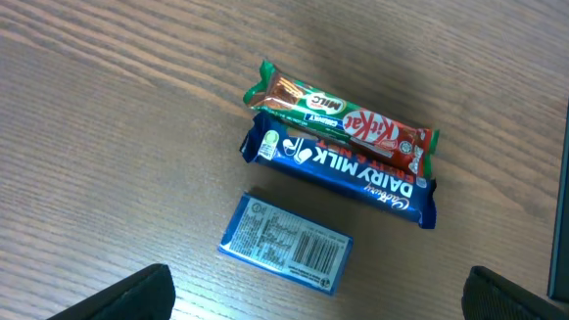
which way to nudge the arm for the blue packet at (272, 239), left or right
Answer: left
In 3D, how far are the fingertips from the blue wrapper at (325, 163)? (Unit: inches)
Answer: 5.0 inches
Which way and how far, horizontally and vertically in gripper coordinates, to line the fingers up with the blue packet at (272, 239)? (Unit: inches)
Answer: left 1.0 inches, down 2.0 inches
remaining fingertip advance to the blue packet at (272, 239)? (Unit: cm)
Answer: 8.6 centimeters
